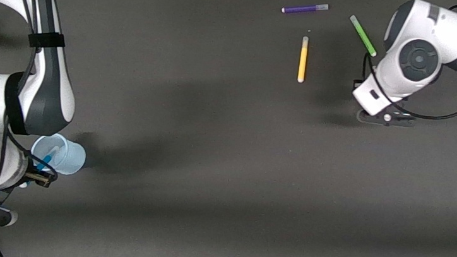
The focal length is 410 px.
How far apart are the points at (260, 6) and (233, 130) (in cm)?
36.9
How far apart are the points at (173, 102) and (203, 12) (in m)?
0.28
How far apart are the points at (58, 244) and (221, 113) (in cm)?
49.3
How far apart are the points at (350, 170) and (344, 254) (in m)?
0.19
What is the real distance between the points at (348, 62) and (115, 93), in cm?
63.8
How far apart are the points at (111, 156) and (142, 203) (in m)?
0.15
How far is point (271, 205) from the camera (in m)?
1.00
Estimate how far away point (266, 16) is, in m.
1.18
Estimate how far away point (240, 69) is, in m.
1.13
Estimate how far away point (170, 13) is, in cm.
119.6
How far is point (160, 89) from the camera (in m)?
1.11
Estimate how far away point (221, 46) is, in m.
1.15
